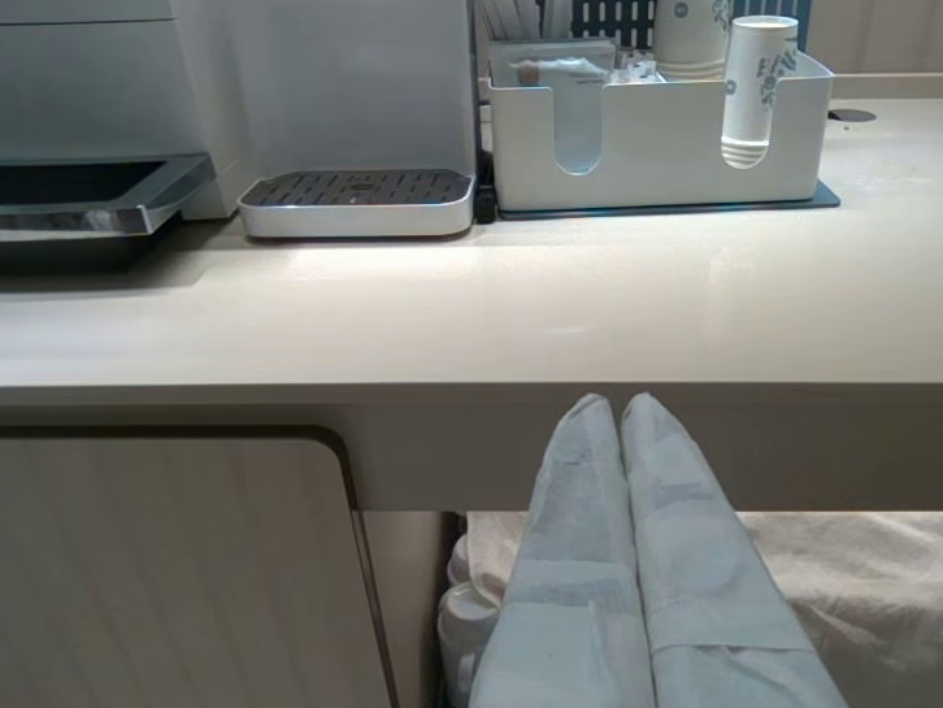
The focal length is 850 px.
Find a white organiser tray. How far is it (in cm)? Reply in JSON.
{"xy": [663, 166], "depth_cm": 70.5}
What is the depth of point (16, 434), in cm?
52.6
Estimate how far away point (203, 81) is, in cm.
66.2
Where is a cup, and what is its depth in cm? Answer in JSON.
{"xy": [685, 34], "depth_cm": 70.5}
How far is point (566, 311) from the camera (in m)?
0.574
